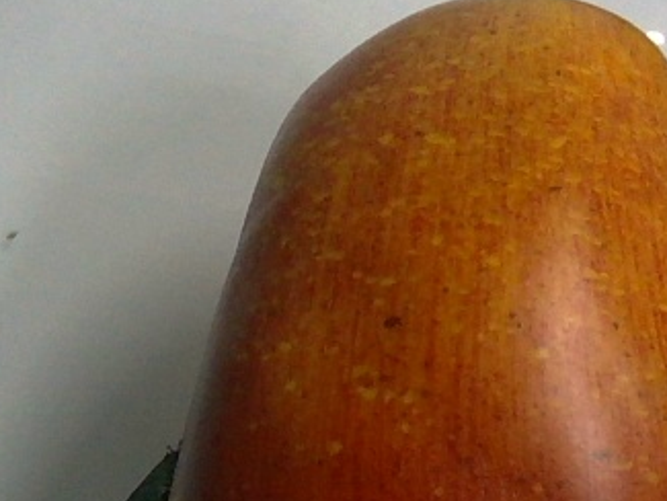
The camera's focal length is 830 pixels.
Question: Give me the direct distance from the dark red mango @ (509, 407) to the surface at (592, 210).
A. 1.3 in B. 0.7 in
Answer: B

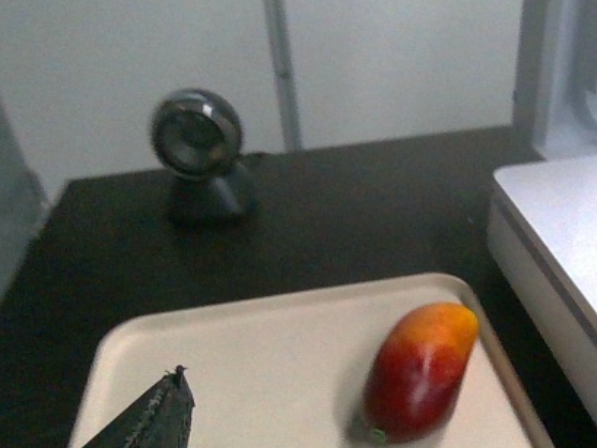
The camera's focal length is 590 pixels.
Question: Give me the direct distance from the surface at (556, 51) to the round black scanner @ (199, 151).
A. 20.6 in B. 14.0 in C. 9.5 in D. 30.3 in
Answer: B

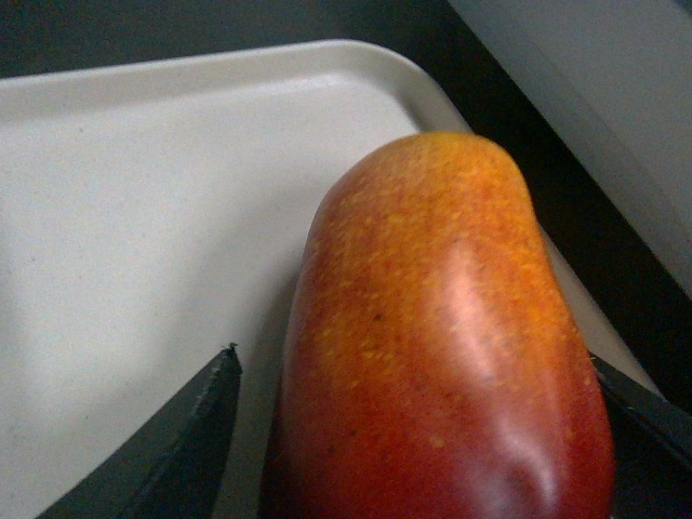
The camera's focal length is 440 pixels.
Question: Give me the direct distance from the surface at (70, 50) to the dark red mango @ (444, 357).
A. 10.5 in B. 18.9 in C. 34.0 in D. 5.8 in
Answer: D

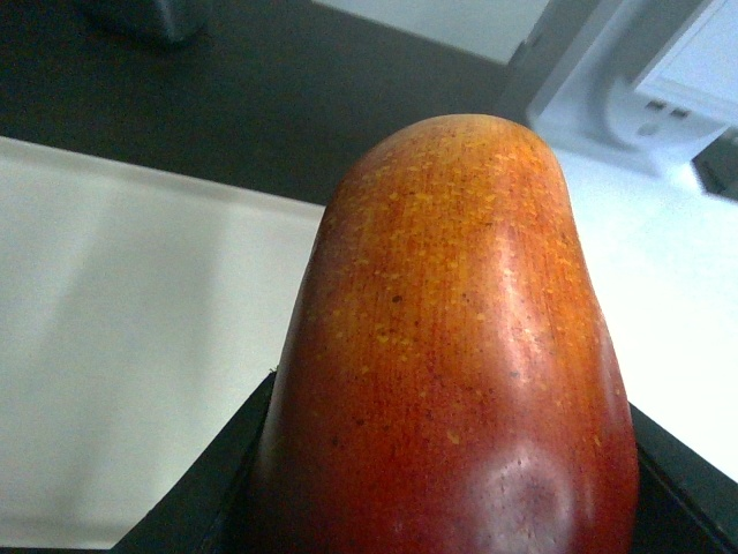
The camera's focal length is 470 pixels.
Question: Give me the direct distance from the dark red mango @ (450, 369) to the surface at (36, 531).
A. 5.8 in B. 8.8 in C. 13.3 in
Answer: B

